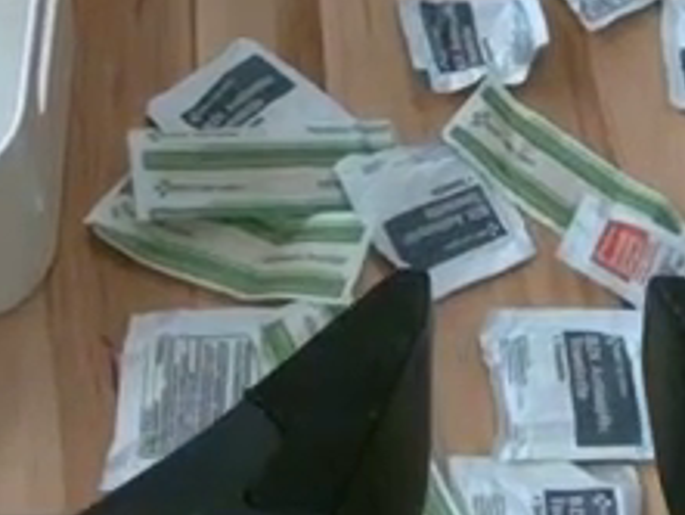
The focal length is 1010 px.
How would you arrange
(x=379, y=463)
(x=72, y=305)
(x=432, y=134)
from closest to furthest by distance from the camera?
(x=379, y=463) → (x=72, y=305) → (x=432, y=134)

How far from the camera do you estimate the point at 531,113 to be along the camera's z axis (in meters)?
0.34

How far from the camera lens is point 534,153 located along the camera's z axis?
33.5cm

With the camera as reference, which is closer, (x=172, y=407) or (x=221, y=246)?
(x=172, y=407)

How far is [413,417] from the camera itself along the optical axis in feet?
0.27

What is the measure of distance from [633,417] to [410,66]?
0.470 ft

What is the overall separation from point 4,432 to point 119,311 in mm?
44

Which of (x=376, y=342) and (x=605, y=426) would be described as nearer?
(x=376, y=342)

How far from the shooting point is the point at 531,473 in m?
0.29

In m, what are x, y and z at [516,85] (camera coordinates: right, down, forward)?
(0.062, -0.061, 0.351)

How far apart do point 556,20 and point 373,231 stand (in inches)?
4.64

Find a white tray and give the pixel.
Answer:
[13, 60]

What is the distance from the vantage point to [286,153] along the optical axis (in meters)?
0.33

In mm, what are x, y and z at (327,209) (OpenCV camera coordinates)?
(-4, -16, 320)

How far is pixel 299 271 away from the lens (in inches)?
12.14

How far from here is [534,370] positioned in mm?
301

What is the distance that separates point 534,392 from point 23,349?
0.482ft

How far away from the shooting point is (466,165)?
1.086 ft
